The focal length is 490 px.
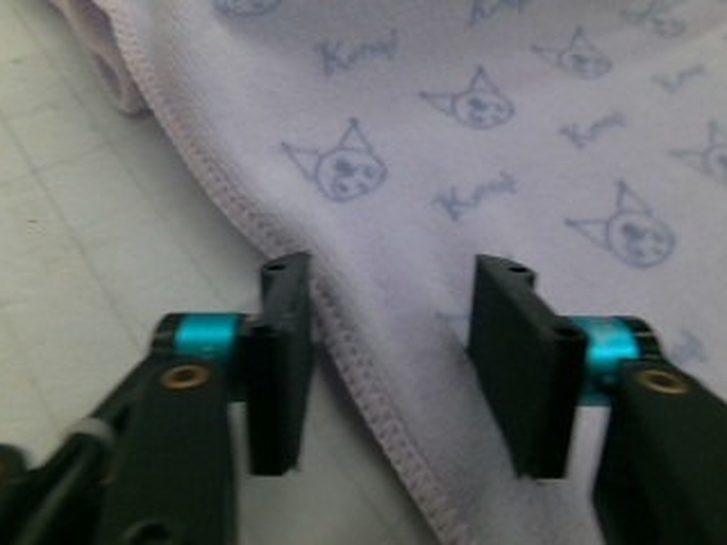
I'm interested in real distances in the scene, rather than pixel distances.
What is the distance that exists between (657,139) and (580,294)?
0.281 ft

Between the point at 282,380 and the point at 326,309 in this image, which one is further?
the point at 326,309

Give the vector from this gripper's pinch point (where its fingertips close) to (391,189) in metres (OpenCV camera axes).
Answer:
(0.001, -0.028, 0.007)

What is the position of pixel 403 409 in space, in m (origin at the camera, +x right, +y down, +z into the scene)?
(0.007, 0.024, 0.088)

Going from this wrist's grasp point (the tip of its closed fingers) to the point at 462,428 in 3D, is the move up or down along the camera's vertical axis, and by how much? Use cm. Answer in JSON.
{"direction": "down", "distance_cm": 2.0}

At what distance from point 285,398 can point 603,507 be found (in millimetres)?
47

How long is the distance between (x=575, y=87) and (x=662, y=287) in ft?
0.277

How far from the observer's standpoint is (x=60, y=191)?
123 mm

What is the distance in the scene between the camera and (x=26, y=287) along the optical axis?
0.108 m

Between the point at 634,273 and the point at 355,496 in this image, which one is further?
the point at 634,273

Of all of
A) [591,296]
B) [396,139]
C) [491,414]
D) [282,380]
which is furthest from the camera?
[396,139]

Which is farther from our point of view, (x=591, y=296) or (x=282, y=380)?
(x=591, y=296)

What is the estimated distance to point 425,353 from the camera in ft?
0.312

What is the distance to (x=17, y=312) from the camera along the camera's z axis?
0.343 feet

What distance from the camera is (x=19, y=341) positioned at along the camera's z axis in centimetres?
10.1

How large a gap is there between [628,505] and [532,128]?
0.382ft

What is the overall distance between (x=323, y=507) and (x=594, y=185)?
11.1 cm

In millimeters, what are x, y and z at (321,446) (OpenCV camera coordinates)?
(-9, 35, 100)

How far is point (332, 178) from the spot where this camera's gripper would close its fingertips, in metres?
0.032

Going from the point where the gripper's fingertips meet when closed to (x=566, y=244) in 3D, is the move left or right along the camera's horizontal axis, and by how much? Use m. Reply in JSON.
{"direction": "right", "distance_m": 0.044}

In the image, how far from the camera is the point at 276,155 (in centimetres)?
11.1

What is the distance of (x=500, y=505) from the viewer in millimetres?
83

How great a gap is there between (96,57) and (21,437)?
0.110 m

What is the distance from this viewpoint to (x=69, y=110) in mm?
139

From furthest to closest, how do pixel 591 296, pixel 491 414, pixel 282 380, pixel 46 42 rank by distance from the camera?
pixel 46 42 → pixel 591 296 → pixel 491 414 → pixel 282 380

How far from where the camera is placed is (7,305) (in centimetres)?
10.5

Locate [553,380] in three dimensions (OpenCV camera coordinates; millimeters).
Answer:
(26, 15, 70)
